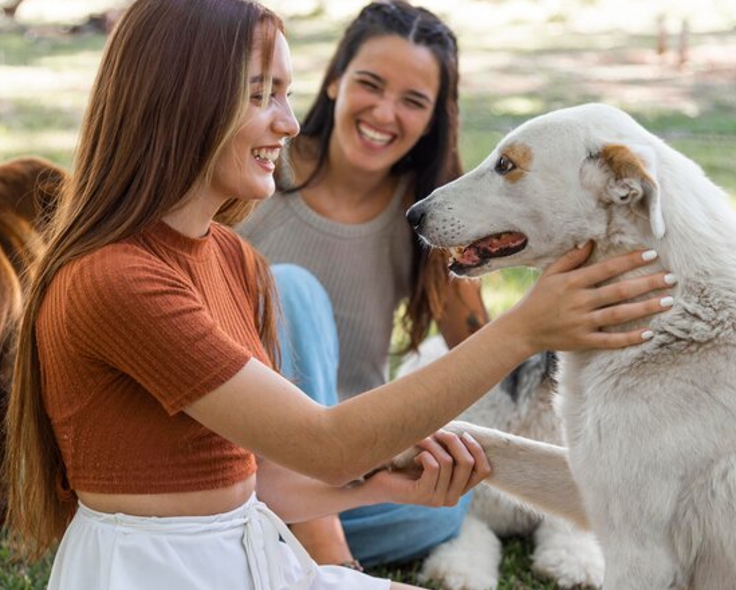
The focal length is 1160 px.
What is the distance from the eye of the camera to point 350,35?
387cm

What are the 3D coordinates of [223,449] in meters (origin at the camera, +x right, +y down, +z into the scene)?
(-0.29, 0.31, 2.32)

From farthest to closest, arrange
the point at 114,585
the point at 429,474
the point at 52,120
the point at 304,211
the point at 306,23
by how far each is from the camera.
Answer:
the point at 306,23 > the point at 52,120 > the point at 304,211 > the point at 429,474 > the point at 114,585

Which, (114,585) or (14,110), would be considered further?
(14,110)

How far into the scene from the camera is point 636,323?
7.55 feet

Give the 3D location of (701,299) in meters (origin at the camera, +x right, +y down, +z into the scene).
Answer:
(0.65, 0.01, 2.24)

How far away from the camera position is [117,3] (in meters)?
22.6

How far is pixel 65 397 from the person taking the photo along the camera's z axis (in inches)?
87.9

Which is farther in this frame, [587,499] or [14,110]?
[14,110]

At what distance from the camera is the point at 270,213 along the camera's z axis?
12.9ft

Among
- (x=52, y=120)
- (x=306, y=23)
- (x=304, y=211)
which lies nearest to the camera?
(x=304, y=211)

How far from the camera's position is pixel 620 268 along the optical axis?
7.44ft

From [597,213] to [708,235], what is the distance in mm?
224

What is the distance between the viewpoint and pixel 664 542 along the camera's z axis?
2227 mm

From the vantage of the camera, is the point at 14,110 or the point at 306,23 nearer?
the point at 14,110

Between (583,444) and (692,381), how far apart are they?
0.84 ft

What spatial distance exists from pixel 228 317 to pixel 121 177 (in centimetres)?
40

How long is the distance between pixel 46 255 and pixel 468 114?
403 inches

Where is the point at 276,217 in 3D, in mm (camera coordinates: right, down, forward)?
(-311, -263, 3947)

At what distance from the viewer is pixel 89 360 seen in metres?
2.17

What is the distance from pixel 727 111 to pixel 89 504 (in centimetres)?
1160

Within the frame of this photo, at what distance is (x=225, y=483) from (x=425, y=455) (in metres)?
0.49

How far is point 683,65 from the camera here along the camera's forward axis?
16.2 meters
